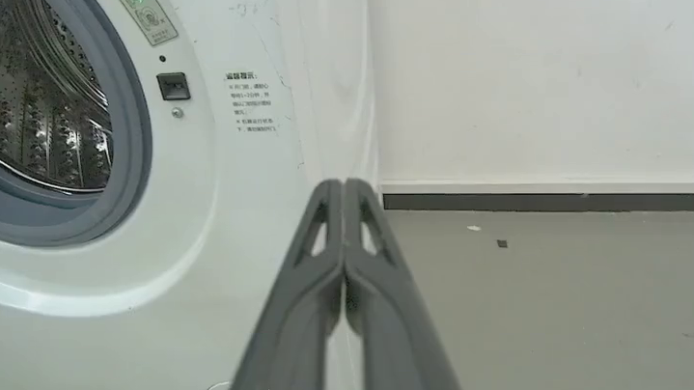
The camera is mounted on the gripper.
Need depth of the surface at column 142, row 178 from the camera.
Close to 16.6 inches.

How far away from the viewer does the surface at column 187, row 291 sit?
Close to 18.1 inches.

How far back from the lens is the surface at column 7, row 249?
19.9 inches.

